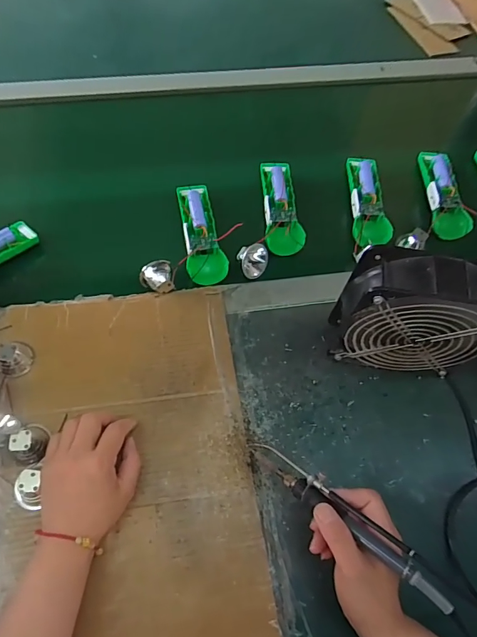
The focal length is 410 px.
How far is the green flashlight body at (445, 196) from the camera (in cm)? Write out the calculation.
Edges: (437, 153), (455, 240)
Actual size parallel to the image plane ≈ 12.1 cm
Apparent size = sqrt((455 - 437)^2 + (240 - 153)^2) = 89 px
Depth = focal length * actual size / apparent size = 410 * 12.1 / 89 = 55.7 cm
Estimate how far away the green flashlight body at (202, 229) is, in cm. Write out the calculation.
Edges: (197, 185), (210, 285)
Actual size parallel to the image plane ≈ 13.4 cm
Apparent size = sqrt((210 - 197)^2 + (285 - 185)^2) = 101 px
Depth = focal length * actual size / apparent size = 410 * 13.4 / 101 = 54.4 cm
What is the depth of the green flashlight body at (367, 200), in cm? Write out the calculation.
Edges: (363, 158), (374, 245)
Actual size parallel to the image plane ≈ 12.0 cm
Apparent size = sqrt((374 - 363)^2 + (245 - 158)^2) = 88 px
Depth = focal length * actual size / apparent size = 410 * 12.0 / 88 = 55.9 cm
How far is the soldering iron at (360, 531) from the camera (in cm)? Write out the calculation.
Edges: (249, 444), (455, 608)
Actual size parallel to the image plane ≈ 22.5 cm
Apparent size = sqrt((455 - 249)^2 + (608 - 444)^2) = 263 px
Depth = focal length * actual size / apparent size = 410 * 22.5 / 263 = 35.1 cm
